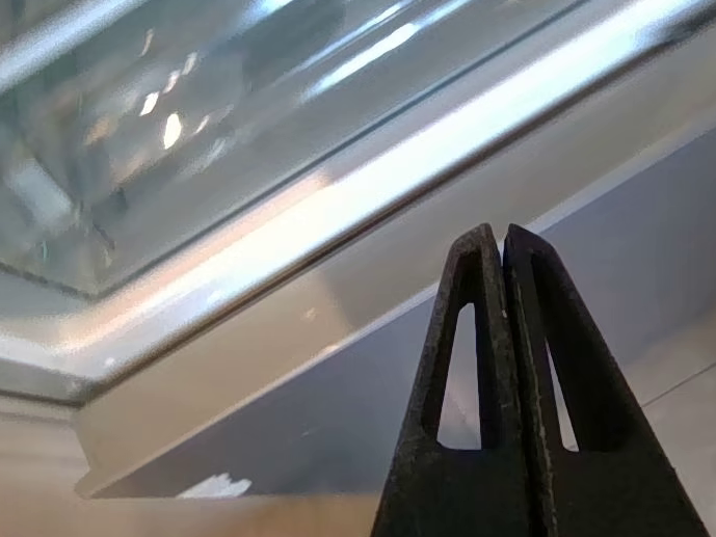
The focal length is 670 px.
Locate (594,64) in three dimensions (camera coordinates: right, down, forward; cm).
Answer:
(15.3, -13.2, 41.4)

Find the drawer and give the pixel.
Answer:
(121, 132)

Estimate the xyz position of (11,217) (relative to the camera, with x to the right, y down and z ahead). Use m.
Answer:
(-0.180, -0.027, 0.376)

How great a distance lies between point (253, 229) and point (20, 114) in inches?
5.99

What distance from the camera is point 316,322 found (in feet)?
1.509

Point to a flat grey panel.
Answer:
(609, 234)

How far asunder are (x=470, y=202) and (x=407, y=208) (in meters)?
0.041

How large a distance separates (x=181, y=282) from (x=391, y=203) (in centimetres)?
14.7

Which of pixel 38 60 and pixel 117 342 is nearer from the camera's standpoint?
pixel 38 60

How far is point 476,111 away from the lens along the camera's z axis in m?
0.425

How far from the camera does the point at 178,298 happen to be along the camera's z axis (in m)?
0.460

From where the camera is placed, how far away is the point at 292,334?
46.3 centimetres

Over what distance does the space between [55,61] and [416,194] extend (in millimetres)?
220

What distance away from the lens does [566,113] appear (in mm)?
422

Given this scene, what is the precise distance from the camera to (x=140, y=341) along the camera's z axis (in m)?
0.472

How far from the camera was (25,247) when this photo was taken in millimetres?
395

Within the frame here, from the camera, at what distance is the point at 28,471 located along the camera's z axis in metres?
0.572
